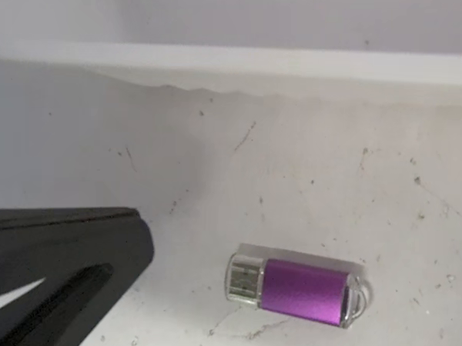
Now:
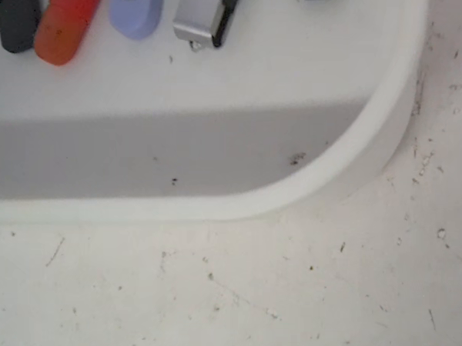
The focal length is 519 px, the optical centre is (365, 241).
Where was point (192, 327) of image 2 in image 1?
[391, 233]
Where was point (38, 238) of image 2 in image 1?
[229, 119]
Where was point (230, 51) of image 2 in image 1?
out of view
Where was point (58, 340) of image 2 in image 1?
[242, 228]
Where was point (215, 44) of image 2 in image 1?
out of view
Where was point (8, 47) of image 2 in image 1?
out of view
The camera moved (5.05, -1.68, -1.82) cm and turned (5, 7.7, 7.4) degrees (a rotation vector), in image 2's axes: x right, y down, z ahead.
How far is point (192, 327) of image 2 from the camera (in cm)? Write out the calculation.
Same point in image 1: (391, 233)
Lens distortion: small, but non-square pixels can throw off triangulation
Depth by eye ≈ 19.3 cm
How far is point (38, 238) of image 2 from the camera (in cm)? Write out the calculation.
Same point in image 1: (229, 119)
Lens distortion: small, but non-square pixels can throw off triangulation
Depth by eye ≈ 21.1 cm
